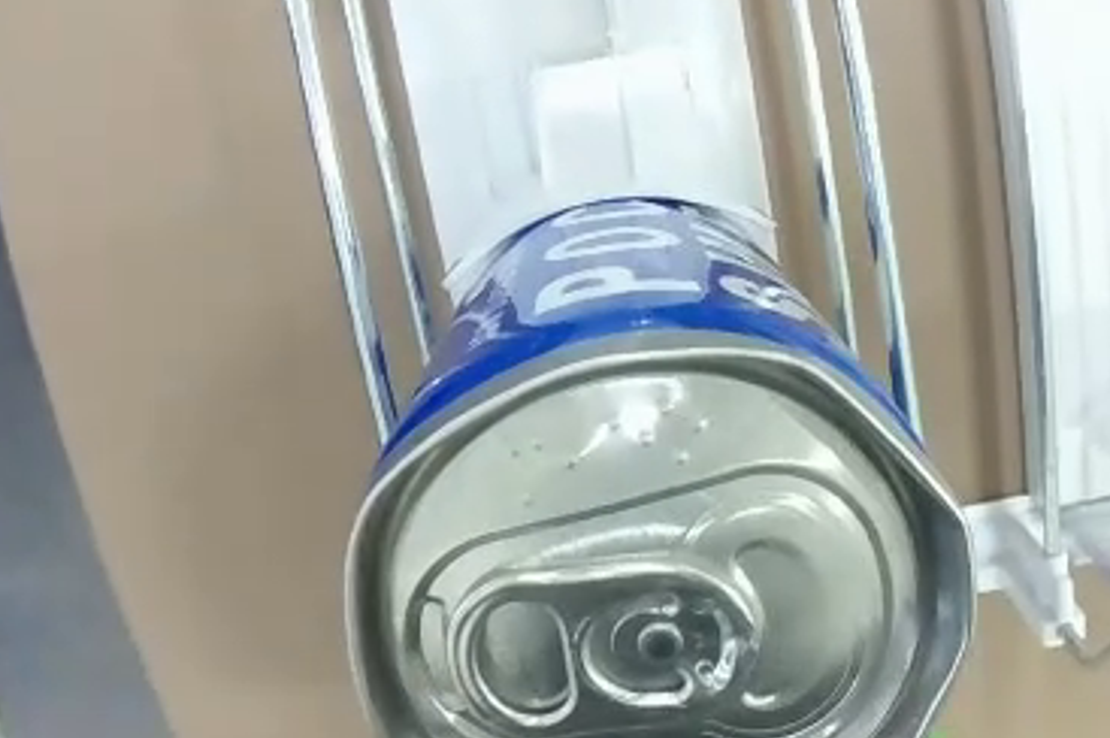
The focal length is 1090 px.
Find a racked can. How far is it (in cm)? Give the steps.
Position in the image: (660, 579)
Edges: (401, 430), (939, 699)
Apparent size = √((939 - 401)² + (699 - 430)²) = 602 px
True size ≈ 4.8 cm
Distance from the camera = focal length × true size / apparent size = 1090 × 4.8 / 602 = 8.7 cm
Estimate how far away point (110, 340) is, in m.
0.215
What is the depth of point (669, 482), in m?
0.081
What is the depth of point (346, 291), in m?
0.216
